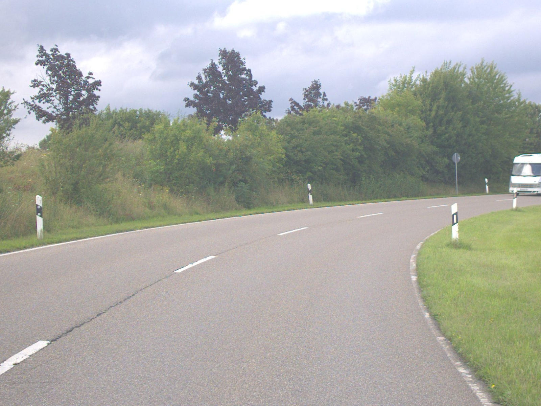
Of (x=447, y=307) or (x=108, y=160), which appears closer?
(x=447, y=307)

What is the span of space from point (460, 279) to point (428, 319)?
4382mm

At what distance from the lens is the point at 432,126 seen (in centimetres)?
7522

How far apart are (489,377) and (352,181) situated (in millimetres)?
56950

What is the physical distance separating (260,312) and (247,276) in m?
4.61

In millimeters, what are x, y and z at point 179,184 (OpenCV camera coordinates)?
(-3576, -716, 45428)

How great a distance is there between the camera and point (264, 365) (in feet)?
31.2

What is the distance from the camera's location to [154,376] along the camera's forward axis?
902cm

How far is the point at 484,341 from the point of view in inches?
405

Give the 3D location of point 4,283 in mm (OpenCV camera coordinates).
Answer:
(-3711, 1111, 16148)

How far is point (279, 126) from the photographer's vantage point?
6007 centimetres

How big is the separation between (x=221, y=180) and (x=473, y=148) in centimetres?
3410

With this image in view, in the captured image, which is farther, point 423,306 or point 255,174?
point 255,174

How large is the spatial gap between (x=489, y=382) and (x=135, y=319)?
4.80 m

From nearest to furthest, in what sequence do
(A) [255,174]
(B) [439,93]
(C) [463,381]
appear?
(C) [463,381] < (A) [255,174] < (B) [439,93]

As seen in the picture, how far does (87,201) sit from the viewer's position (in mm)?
36492

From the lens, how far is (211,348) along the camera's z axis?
10490 mm

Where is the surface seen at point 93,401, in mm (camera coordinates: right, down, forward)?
(-1220, 1356, 7972)

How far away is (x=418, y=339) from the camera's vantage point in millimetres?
11152

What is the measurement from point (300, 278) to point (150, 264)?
331 cm

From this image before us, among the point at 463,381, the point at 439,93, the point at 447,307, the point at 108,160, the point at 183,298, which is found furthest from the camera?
the point at 439,93

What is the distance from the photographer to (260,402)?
7951 mm

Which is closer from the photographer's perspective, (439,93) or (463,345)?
(463,345)
